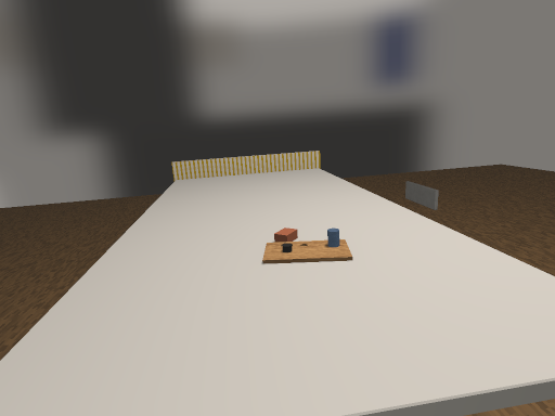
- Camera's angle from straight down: 76°
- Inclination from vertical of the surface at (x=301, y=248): 89°
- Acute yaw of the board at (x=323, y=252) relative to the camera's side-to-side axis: 3°
